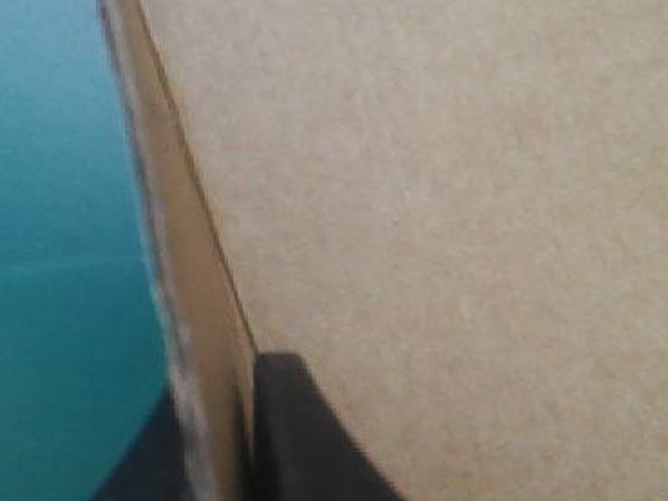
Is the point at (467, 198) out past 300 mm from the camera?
no
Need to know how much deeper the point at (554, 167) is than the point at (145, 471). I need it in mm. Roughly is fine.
124 mm
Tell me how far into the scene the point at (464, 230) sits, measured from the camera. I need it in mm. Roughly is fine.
211 mm
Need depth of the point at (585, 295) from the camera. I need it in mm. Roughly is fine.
211 mm
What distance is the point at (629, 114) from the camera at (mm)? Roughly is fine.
211 mm
